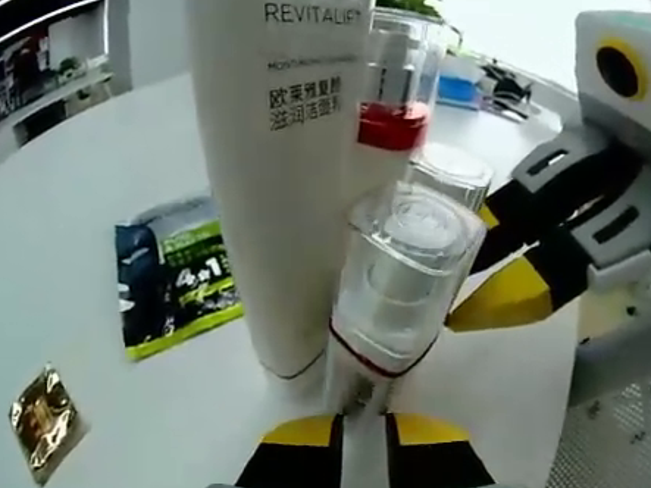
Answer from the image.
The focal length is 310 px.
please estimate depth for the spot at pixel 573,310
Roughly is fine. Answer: Approx. 8 in.
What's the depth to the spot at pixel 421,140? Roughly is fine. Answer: Approx. 4 in.
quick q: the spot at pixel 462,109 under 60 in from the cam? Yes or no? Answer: Yes.
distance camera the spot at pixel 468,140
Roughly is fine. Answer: Approx. 19 in.
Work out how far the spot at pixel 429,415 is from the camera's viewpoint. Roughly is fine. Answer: Approx. 6 in.
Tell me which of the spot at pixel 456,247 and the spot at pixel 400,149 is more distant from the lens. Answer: The spot at pixel 400,149.
